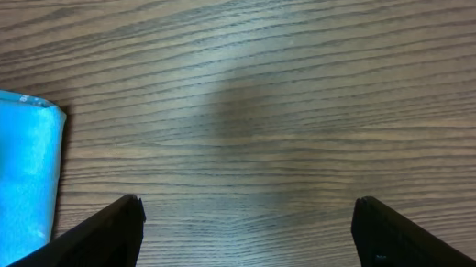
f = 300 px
The TCP must translate sideways to align with the clothes @ (3, 178), by 19.9cm to the left.
Looking down the gripper's axis, the fingertips are behind the clothes @ (3, 178) by 11.8cm.
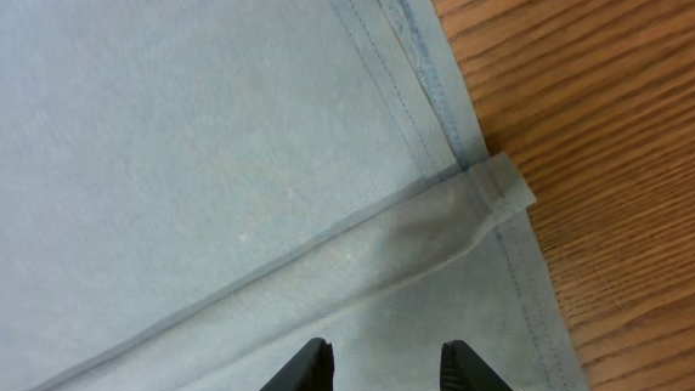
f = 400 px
The TCP must translate sideways to align with the hem @ (504, 192), by 4.8cm to the right.
Looking down the gripper's axis, the fingertips are behind the hem @ (504, 192) by 7.9cm.
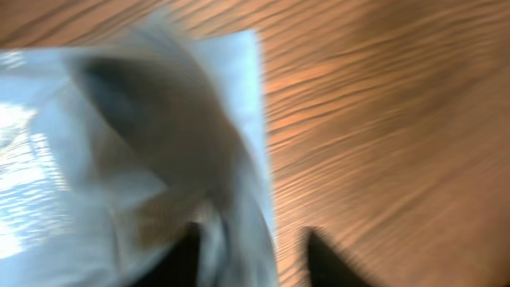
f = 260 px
The TCP must translate sideways to align with the clothes @ (119, 136), by 10.2cm to the left.
Looking down the gripper's axis, the fingertips are behind the clothes @ (119, 136) by 10.6cm.
